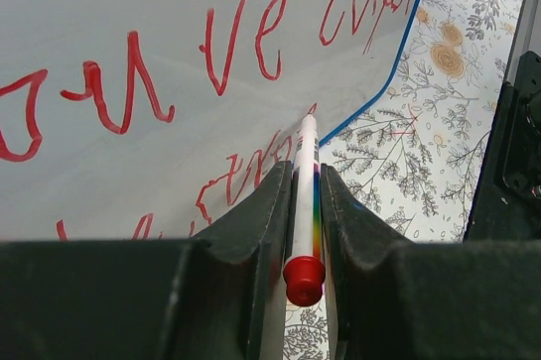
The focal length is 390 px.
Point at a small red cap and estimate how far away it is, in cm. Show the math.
Pixel: (303, 273)
Opposite edges: (304, 256), (304, 305)
Span in pixels = 305 - 256 = 49 px
Actual span ≈ 1.1 cm
Distance = focal length × actual span / span in pixels = 390 × 1.1 / 49 = 8.8 cm
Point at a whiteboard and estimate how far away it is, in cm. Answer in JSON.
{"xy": [182, 18], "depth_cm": 11.6}
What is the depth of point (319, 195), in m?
0.126
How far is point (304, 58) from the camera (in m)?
0.183
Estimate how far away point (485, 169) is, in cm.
32.8
